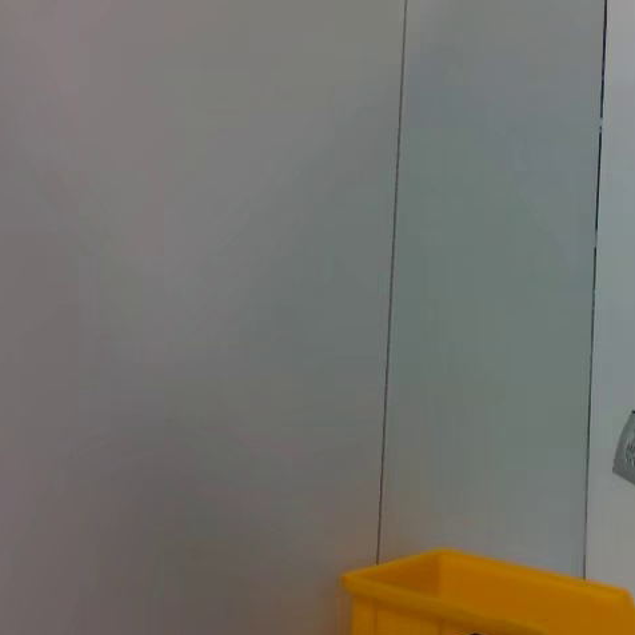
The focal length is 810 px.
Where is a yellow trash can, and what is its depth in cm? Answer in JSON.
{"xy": [471, 587], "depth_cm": 72.7}
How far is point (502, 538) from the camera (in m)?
0.869
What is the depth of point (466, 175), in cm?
80.9
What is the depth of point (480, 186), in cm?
83.1
